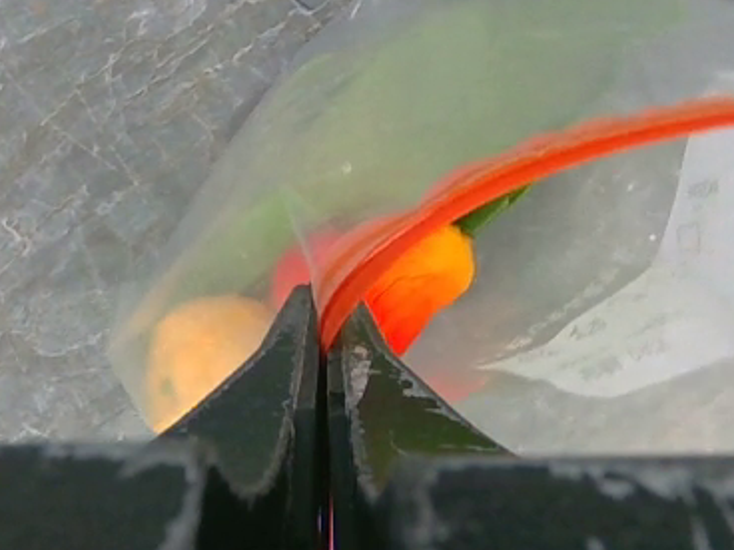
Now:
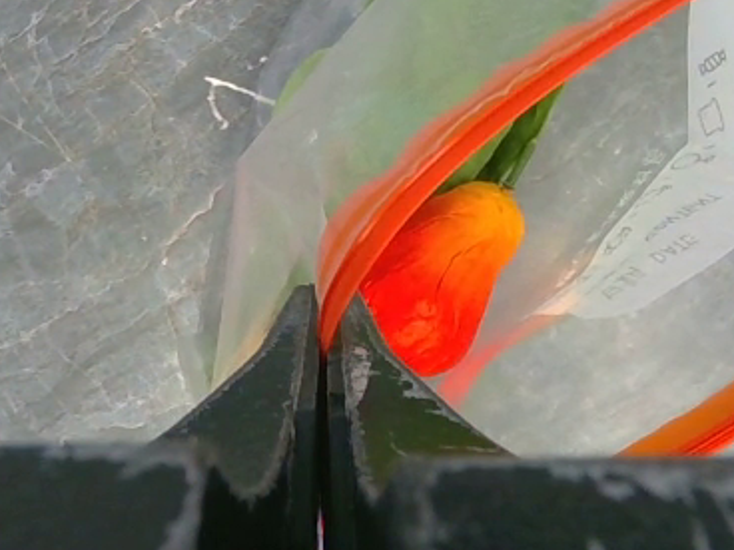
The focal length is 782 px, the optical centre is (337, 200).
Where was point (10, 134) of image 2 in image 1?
[87, 160]
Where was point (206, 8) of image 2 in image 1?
[261, 53]
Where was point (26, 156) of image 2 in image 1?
[100, 179]
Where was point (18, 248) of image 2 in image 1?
[90, 260]
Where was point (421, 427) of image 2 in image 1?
on the gripper
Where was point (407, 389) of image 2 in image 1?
on the gripper
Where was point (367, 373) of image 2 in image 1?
on the gripper
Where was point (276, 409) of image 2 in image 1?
on the gripper
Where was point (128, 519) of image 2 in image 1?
on the gripper
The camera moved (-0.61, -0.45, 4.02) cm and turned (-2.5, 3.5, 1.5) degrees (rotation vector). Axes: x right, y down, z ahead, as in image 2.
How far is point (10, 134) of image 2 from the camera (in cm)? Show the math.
Same point in image 1: (87, 160)
Lens distortion: small
With the camera's turn undone = (87, 160) rotated by (2.5, -3.5, -1.5) degrees = (31, 132)
Shift in x = 31 − 10 = 21 px
Pixels from centre = 31 − 337 = -306 px
Depth = (focal length × move right − pixels from centre × move ahead) ÷ shift = (782 × (-0.61) − (-306) × 4.02) ÷ 21 = (-477.02 − (-1230.12)) ÷ 21 = 753.1 ÷ 21 = 35.9 cm
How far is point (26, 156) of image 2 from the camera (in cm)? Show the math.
Same point in image 1: (100, 179)
Lens distortion: small
With the camera's turn undone = (100, 179) rotated by (2.5, -3.5, -1.5) degrees = (45, 151)
Shift in x = 45 − 26 = 19 px
Pixels from centre = 45 − 337 = -292 px
Depth = (focal length × move right − pixels from centre × move ahead) ÷ shift = (782 × (-0.61) − (-292) × 4.02) ÷ 19 = (-477.02 − (-1173.84)) ÷ 19 = 696.82 ÷ 19 = 36.7 cm
